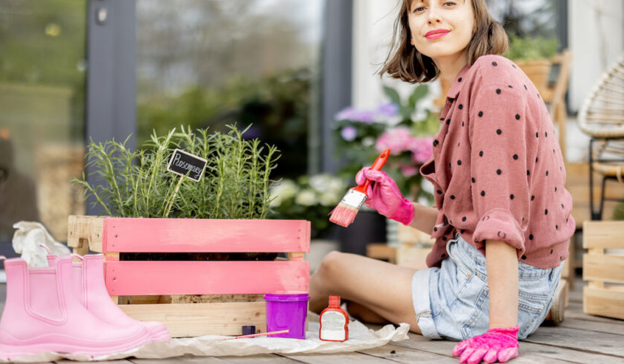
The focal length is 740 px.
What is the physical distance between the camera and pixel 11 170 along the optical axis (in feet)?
10.1

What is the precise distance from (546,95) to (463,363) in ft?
6.09

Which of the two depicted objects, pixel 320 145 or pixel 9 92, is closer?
pixel 9 92

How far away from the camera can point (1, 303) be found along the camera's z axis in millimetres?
2255

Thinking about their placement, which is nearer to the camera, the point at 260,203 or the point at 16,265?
the point at 16,265

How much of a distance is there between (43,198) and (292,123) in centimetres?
119

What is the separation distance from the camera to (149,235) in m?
1.59

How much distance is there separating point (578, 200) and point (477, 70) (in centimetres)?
186

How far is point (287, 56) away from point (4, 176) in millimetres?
1398

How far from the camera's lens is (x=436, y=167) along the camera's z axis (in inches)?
66.8

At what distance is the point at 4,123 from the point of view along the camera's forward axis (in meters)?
3.07

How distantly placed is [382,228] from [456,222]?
1734 mm

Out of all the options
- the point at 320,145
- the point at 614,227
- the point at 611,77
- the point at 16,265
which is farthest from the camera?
the point at 320,145

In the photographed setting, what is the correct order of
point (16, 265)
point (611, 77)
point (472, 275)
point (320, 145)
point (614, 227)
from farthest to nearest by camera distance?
1. point (320, 145)
2. point (611, 77)
3. point (614, 227)
4. point (472, 275)
5. point (16, 265)

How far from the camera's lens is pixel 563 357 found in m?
1.47

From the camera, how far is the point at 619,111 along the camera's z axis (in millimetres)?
2946

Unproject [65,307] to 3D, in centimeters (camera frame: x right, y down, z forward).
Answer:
(-46, 23, 140)

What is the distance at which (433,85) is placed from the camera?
3.58 meters

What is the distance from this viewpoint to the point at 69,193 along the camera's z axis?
3133 millimetres

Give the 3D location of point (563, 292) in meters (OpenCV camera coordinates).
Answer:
(0.68, 0.30, 1.98)

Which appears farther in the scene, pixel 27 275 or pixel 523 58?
pixel 523 58

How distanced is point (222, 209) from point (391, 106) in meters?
1.64

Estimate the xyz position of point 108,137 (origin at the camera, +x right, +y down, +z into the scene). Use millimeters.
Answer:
(-864, -189, 3174)
